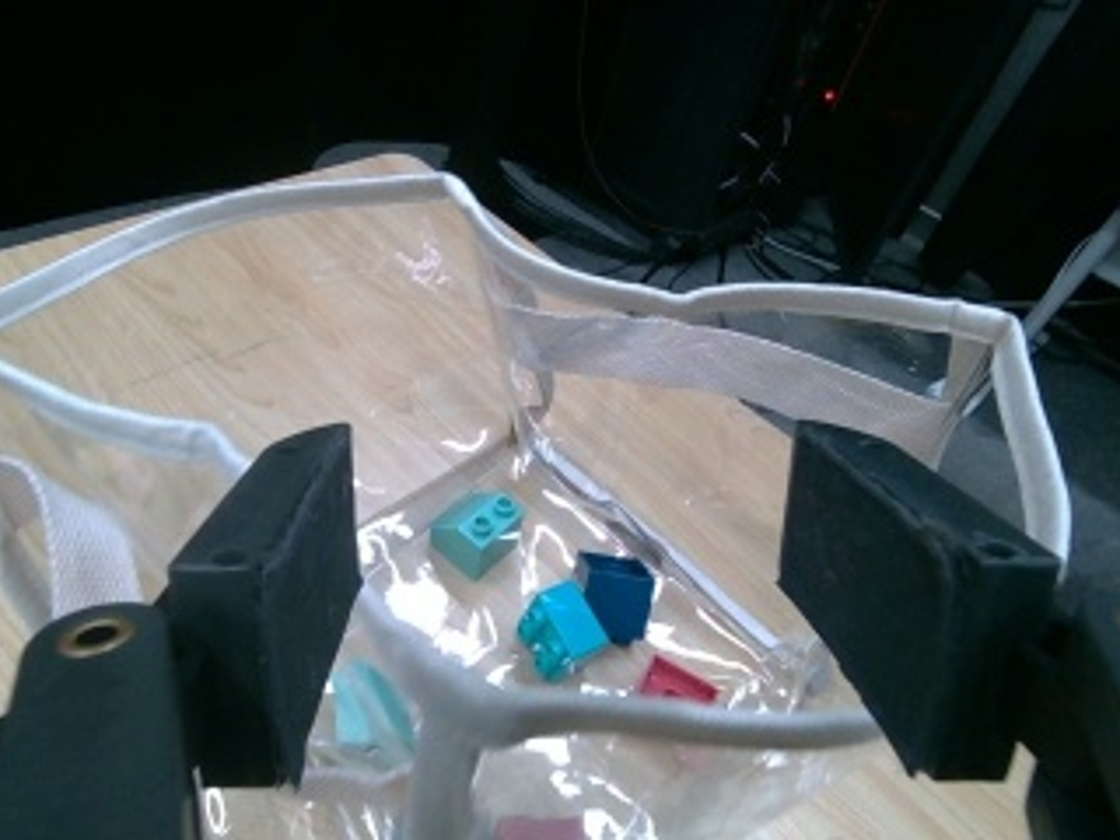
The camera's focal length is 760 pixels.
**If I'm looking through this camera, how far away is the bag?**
465mm.

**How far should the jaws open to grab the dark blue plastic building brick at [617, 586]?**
28mm.

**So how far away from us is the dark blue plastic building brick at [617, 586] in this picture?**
339mm.

